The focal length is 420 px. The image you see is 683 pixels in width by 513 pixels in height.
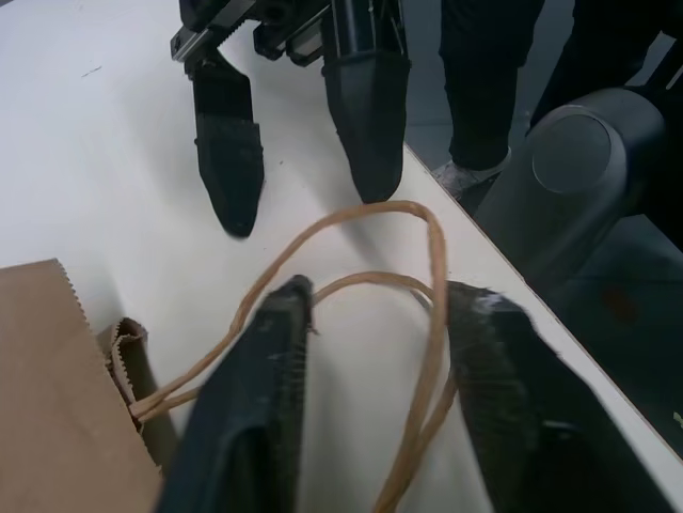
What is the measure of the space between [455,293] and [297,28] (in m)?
0.114

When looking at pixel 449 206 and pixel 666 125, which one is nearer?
pixel 449 206

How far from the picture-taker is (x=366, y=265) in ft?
0.555

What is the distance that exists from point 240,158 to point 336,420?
0.116 m

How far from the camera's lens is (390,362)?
0.491ft

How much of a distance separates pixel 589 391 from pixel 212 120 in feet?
0.543

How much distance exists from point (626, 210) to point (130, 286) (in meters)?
0.304

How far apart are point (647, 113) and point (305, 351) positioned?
0.283 m

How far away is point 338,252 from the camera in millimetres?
175

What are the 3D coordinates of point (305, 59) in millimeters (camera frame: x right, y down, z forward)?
(-13, -80, 166)

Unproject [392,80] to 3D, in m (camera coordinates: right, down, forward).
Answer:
(0.016, -0.054, 0.126)

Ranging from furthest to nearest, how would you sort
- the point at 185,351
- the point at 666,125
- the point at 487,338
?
the point at 666,125
the point at 185,351
the point at 487,338

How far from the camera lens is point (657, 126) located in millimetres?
254

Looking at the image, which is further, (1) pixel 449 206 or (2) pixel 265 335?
(1) pixel 449 206

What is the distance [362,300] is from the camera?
0.163 m

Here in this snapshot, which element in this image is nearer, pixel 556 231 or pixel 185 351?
pixel 185 351

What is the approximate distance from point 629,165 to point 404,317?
19.9 cm

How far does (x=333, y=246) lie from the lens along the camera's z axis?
177mm

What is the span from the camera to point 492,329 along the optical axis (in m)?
0.074

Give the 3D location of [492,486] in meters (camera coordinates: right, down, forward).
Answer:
(0.028, 0.041, 0.075)

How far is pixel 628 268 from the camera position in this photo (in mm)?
834

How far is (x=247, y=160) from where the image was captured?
0.187m

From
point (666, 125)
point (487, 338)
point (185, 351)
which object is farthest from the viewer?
point (666, 125)
